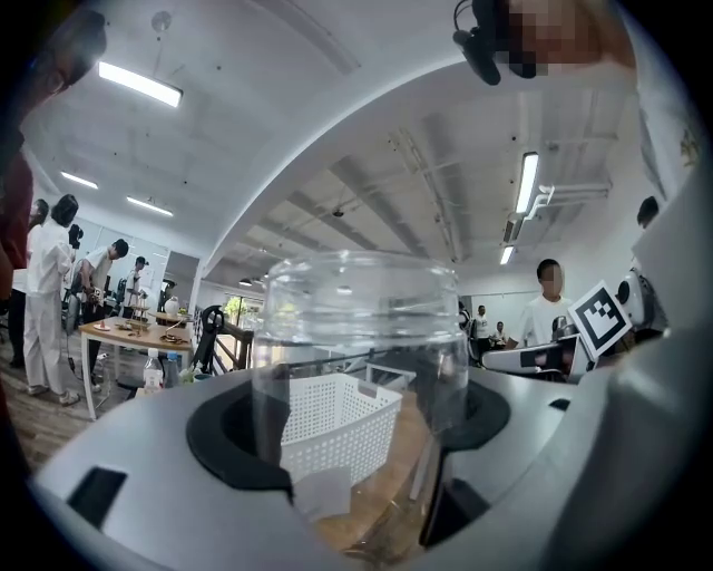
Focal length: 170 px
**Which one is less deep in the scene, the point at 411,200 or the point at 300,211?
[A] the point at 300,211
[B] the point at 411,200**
B

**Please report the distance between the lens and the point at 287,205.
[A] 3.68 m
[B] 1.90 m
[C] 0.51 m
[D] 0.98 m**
A

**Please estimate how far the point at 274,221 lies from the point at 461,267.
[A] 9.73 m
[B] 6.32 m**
B

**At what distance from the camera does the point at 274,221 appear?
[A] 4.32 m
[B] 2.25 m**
A

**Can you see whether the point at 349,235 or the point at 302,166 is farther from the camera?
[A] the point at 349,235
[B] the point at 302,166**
A

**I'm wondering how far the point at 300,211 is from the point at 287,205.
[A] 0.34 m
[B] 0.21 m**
A

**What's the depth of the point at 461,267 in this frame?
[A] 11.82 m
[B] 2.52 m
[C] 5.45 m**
C

